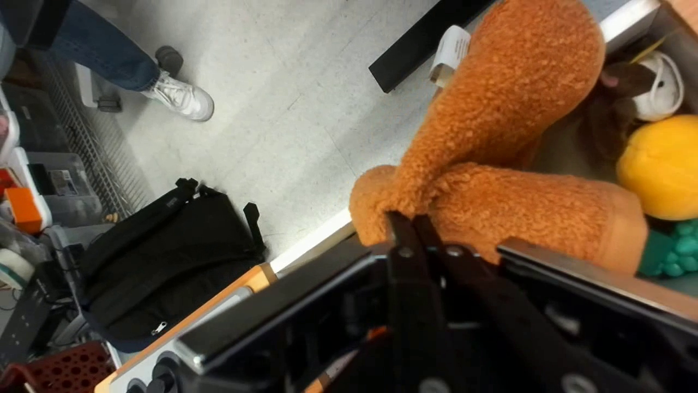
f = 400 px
camera to pixel <473, 102> distance pls
Roughly is fine. Use a full sentence.
The camera depth at pixel <473, 102> is 160 millimeters.
camera to pixel <166, 251> distance pls
Roughly is fine. Use a full sentence.
The photo places pixel <166, 251> at a depth of 985 millimeters.
Give the depth of pixel <50, 205> relative to the camera. Roughly is fine. Use a full sentence.
From where the picture was taken, pixel <50, 205> is about 1252 millimeters away.
In the actual world, pixel <192, 148> is how far from pixel <50, 205>? Roughly is fine. Tell me briefly.
Straight-line distance, pixel <192, 148> to pixel <50, 205>: 467 millimeters.
I want the one farther from the camera, pixel <258, 35> or pixel <192, 148>. Use a full sentence.
Out of pixel <258, 35> and pixel <192, 148>, the one further from the camera is pixel <192, 148>.
How far does pixel <673, 250> sit from pixel <473, 102>? Roughly is fine. Use a full sentence.
Going straight from pixel <473, 102> to pixel <673, 250> covers 203 millimeters.
